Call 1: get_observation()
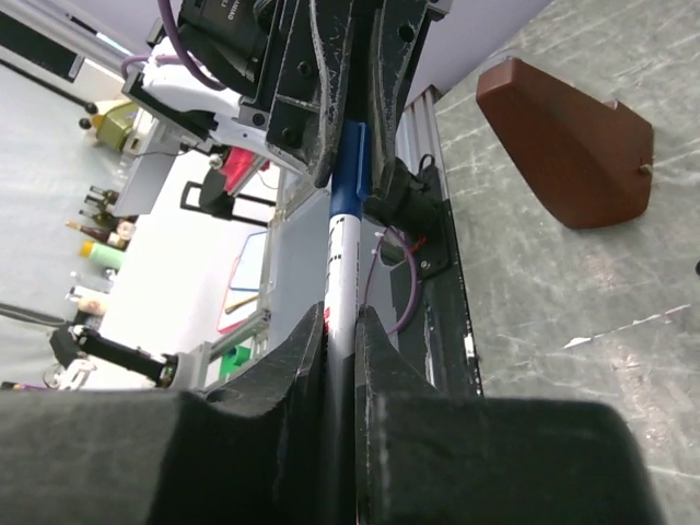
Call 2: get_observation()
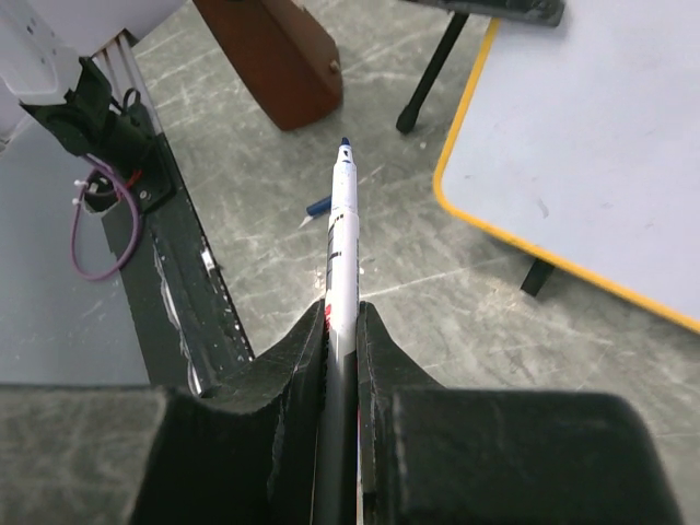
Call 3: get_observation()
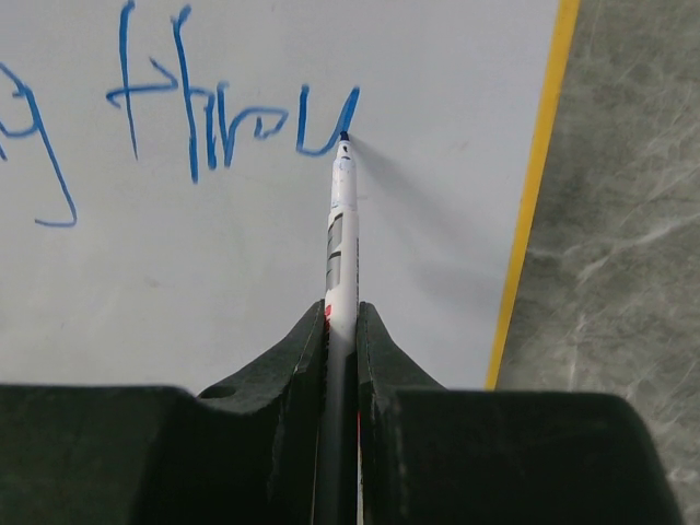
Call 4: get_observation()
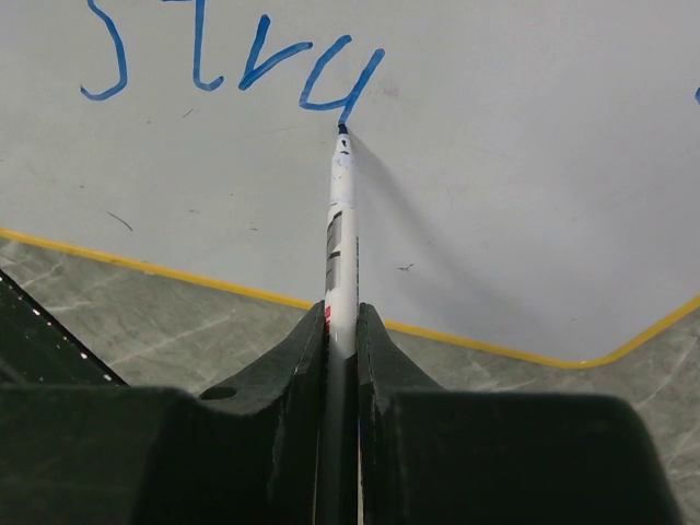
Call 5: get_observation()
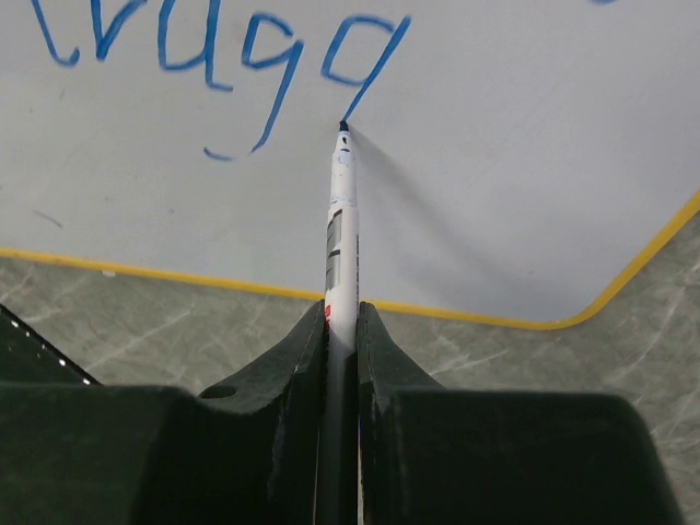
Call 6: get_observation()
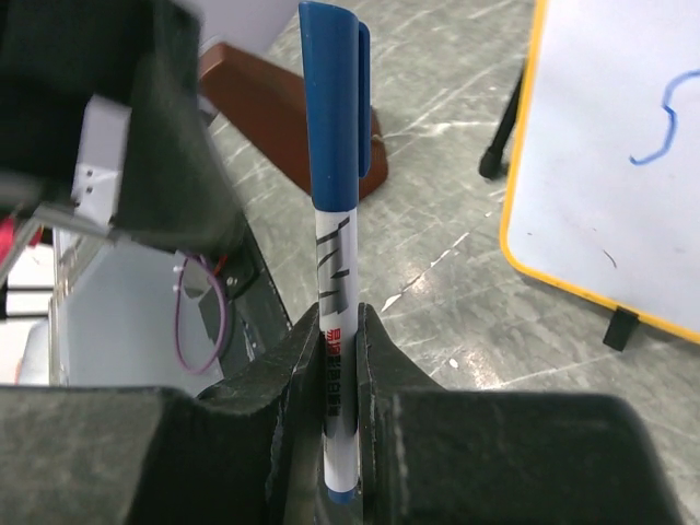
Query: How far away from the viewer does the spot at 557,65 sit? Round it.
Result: 26cm.
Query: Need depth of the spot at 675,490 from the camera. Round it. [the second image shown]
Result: 27cm.
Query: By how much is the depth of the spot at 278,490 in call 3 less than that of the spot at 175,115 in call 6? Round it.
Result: 8cm.
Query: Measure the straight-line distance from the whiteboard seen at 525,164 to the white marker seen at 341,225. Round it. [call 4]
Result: 7cm.
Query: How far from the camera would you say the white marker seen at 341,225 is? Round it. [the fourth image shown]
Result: 13cm.
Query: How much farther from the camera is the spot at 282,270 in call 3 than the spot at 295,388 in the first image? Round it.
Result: 12cm.
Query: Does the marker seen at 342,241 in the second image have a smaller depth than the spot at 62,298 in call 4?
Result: Yep.
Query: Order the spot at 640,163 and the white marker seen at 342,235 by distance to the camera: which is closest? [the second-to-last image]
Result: The white marker seen at 342,235.
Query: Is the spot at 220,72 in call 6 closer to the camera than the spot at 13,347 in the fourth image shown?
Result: Nope.
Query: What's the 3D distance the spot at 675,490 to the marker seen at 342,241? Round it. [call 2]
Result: 30cm.
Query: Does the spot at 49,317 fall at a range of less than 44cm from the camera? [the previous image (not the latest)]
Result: Yep.
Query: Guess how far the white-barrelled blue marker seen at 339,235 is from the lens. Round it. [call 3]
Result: 13cm.
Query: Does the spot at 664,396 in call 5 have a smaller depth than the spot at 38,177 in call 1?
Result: Yep.
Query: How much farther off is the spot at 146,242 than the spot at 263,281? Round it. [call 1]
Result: 141cm.
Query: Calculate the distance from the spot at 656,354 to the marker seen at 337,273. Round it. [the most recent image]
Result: 27cm.
